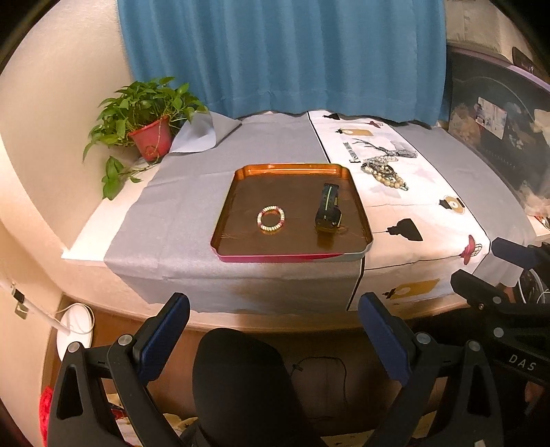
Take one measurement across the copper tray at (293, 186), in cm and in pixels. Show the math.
Physical span ≈ 26.0 cm
Edges: (220, 213), (364, 213)
Span in the image = 364 - 220 = 144 px
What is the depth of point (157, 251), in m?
0.348
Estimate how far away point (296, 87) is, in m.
0.632
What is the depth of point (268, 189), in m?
0.429
